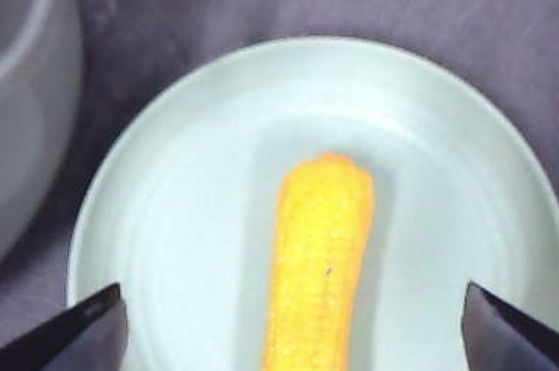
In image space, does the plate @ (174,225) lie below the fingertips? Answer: no
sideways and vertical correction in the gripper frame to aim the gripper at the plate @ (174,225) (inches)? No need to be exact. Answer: left by 2 and down by 2
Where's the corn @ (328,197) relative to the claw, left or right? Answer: right
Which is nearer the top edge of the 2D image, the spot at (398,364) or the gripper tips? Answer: the gripper tips
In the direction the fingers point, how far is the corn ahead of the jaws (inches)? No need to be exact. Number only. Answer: 5
